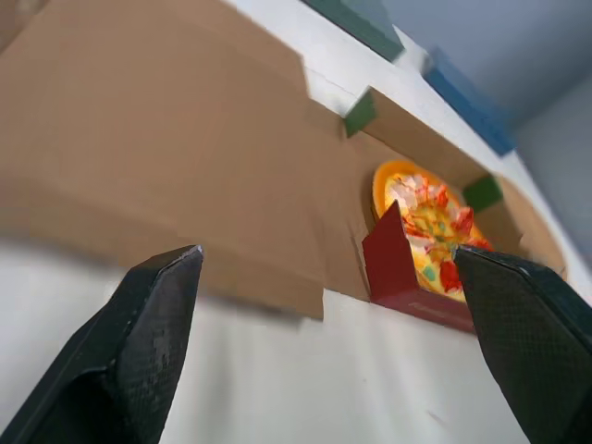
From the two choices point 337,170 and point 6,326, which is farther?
point 337,170

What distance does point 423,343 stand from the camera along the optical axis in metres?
0.286

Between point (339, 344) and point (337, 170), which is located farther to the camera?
point (337, 170)

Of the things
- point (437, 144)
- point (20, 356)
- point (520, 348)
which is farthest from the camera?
point (437, 144)

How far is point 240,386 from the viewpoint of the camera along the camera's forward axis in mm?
179

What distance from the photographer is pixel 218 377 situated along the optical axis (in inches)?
6.87

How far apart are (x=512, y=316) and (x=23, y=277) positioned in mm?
169

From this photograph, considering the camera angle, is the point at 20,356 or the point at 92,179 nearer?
the point at 20,356

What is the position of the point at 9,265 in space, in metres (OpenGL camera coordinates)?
(-0.114, -0.017, -0.143)

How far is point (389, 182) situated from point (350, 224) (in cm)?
6.8

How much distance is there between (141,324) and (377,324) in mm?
227

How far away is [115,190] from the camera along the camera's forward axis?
0.187 metres

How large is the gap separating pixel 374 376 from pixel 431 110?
0.518 metres

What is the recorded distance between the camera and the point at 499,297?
0.261ft

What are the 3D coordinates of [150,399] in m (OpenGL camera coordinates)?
(-0.027, -0.033, -0.066)

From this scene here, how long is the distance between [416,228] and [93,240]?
0.254 meters

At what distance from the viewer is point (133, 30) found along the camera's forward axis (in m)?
0.256

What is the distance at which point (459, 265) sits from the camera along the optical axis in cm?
9.8

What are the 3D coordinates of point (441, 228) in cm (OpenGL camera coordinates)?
(14.1, -0.6, -35.8)

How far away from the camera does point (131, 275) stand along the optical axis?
0.239 ft

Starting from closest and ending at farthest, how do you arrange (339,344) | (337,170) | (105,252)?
1. (105,252)
2. (339,344)
3. (337,170)

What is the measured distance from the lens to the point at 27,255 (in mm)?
148

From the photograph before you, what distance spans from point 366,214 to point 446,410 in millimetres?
163
